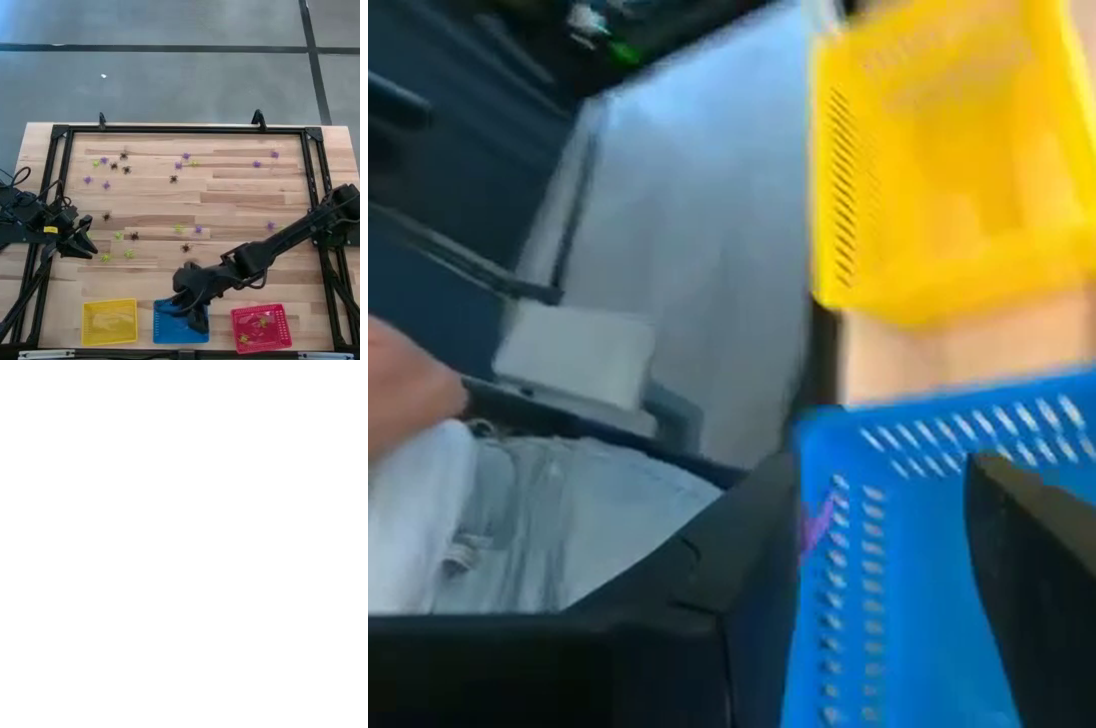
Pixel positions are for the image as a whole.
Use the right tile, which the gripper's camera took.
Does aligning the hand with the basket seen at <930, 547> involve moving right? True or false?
true
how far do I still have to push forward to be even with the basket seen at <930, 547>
11.7 centimeters in the pointing direction.
